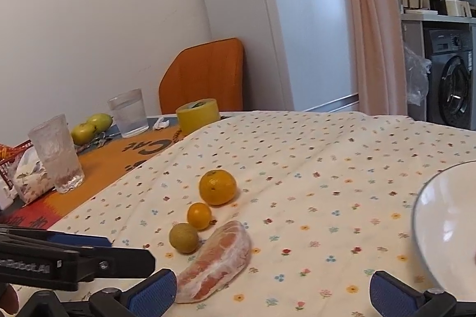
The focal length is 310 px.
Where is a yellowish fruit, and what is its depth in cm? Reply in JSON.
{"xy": [218, 188], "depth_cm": 30.8}
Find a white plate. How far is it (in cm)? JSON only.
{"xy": [456, 212], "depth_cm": 21.9}
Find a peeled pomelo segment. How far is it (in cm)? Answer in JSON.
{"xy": [222, 256], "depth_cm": 22.4}
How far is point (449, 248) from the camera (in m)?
0.196
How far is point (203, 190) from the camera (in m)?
0.314
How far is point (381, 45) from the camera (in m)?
1.044
